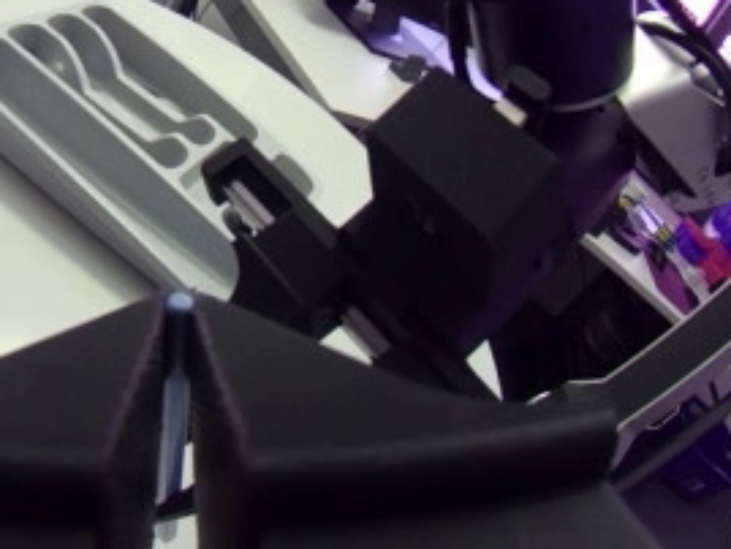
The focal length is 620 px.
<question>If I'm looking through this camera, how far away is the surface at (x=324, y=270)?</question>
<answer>18.4 cm.</answer>
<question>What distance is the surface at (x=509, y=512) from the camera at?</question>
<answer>The camera is 4.8 cm from the surface at (x=509, y=512).</answer>
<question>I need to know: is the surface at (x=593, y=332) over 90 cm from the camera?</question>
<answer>Yes</answer>
